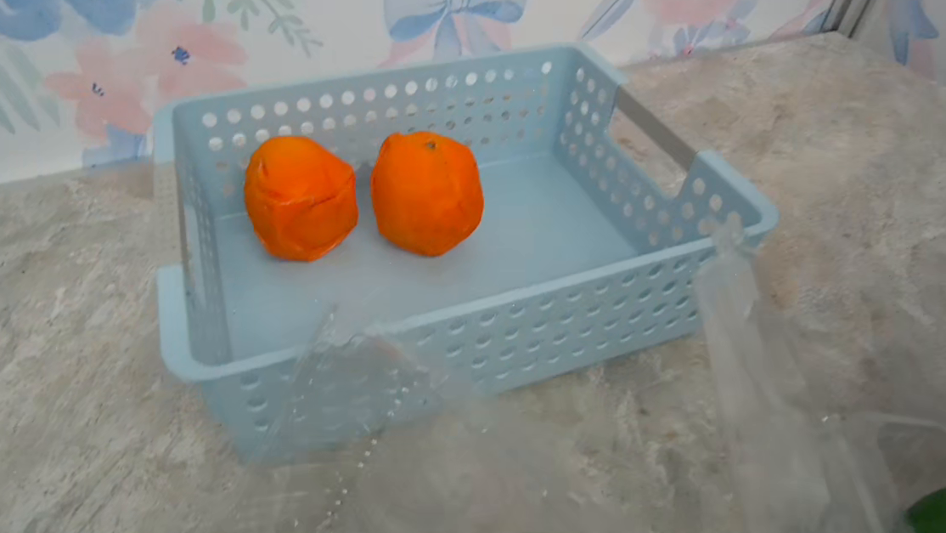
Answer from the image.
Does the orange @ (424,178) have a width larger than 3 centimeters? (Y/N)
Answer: Y.
